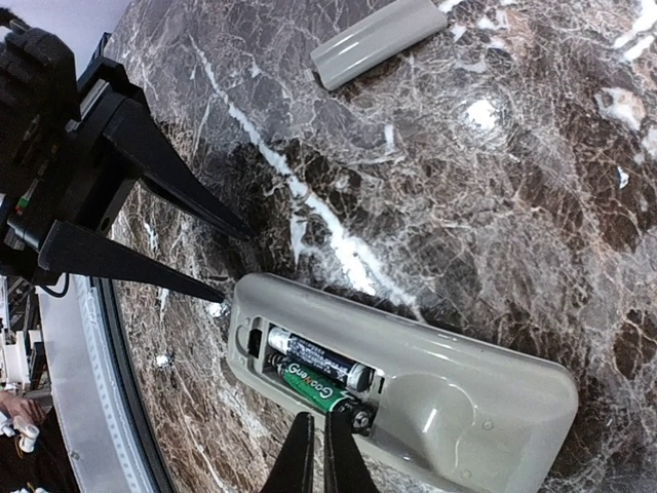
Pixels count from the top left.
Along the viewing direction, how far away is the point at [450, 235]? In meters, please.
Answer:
About 0.108 m from the camera.
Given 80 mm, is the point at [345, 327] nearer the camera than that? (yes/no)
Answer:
No.
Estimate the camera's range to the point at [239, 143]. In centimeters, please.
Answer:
It's roughly 17.5 cm from the lens.
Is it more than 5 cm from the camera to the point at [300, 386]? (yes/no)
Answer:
Yes.
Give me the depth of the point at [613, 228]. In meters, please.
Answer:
That's 0.076 m.
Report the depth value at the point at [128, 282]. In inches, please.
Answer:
That's 10.1 in.
